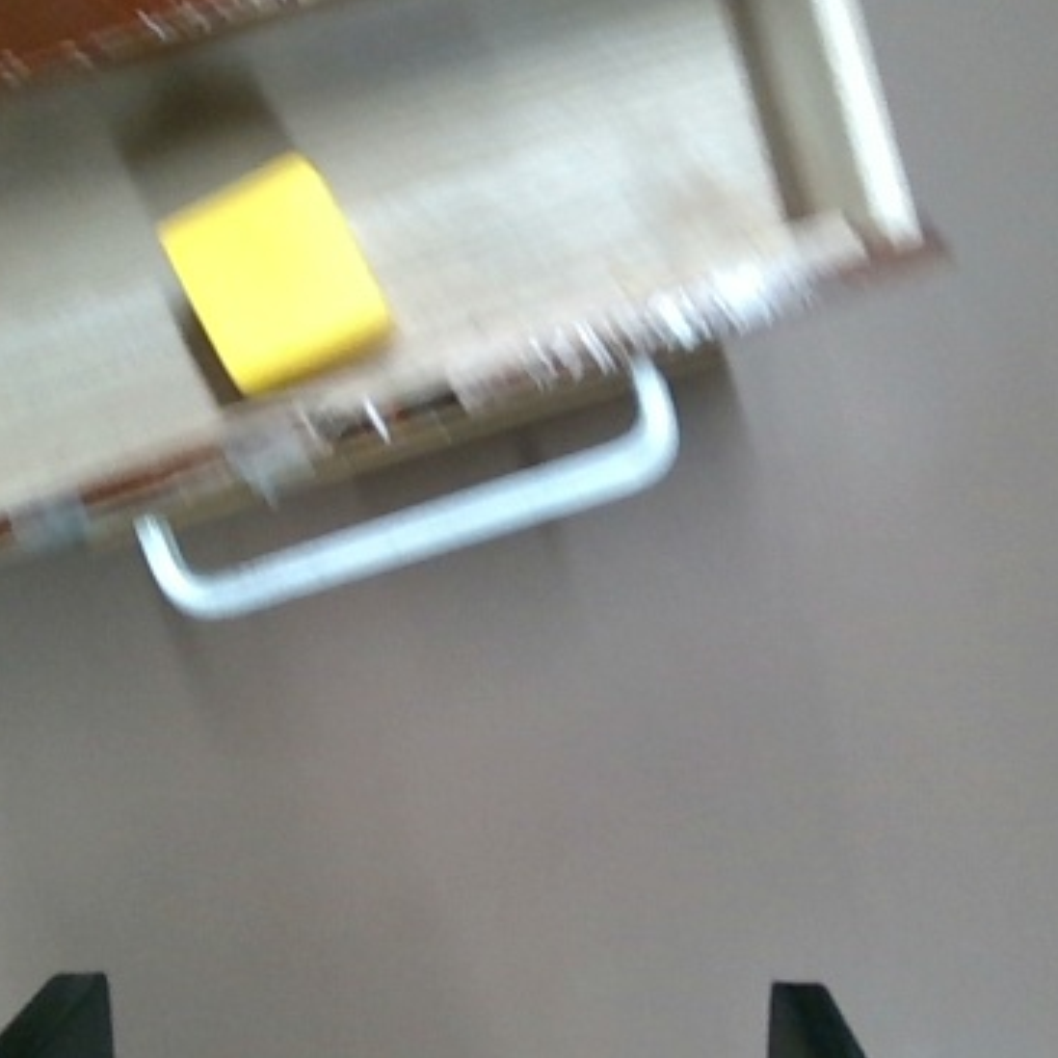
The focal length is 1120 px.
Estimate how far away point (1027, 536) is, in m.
0.504
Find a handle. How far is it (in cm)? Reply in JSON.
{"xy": [570, 484], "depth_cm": 33.9}
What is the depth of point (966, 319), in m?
0.496
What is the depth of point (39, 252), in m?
0.364
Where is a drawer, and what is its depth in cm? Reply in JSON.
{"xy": [605, 148], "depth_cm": 36.7}
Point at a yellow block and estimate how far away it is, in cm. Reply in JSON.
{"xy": [270, 264], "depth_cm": 32.2}
